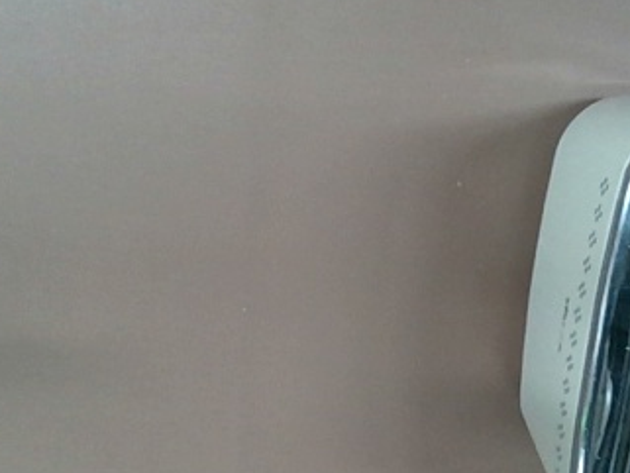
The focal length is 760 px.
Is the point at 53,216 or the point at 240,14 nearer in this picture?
the point at 240,14

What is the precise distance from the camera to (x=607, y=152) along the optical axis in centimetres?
37.7

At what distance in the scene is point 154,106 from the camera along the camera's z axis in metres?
0.53

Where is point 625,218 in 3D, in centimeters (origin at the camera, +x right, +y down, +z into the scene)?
(14.0, -0.8, 33.9)

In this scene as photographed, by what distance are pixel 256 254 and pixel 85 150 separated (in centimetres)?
13.6

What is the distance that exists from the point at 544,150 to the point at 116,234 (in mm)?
301

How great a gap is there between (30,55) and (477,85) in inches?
11.70

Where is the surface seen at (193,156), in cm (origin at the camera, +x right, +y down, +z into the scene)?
(-8.2, -5.3, 53.2)

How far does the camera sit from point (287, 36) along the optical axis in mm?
512

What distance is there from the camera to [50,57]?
529mm

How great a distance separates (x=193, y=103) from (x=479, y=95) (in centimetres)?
19.0

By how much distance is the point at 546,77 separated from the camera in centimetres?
50.2

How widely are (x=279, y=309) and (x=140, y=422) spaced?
14.3cm

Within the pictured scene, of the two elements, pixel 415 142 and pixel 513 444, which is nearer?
pixel 415 142

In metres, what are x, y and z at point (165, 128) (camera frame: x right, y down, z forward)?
(-0.100, -0.071, 0.531)

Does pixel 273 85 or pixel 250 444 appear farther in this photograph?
pixel 250 444

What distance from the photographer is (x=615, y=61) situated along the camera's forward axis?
49.6 centimetres

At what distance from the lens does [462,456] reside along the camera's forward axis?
556mm

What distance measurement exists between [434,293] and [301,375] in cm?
11.6

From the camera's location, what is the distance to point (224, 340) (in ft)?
1.82

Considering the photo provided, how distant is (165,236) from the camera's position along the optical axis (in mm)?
545
